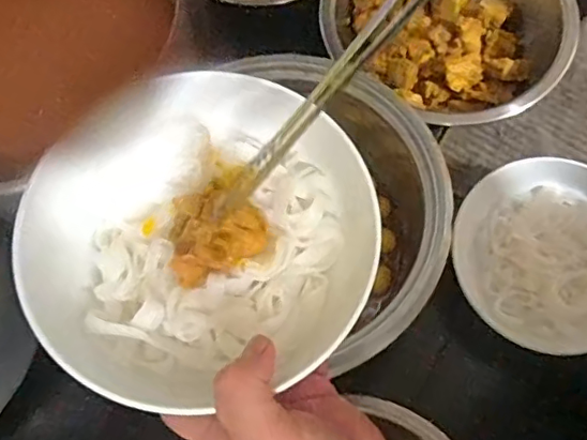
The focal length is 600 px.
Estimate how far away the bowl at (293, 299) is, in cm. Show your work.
Endpoints: (11, 243), (381, 243)
True size ≈ 19.4 cm
Size in the image = 381 − 11 = 370 px
Distance = focal length × true size / size in the image = 600 × 19.4 / 370 = 31.5 cm
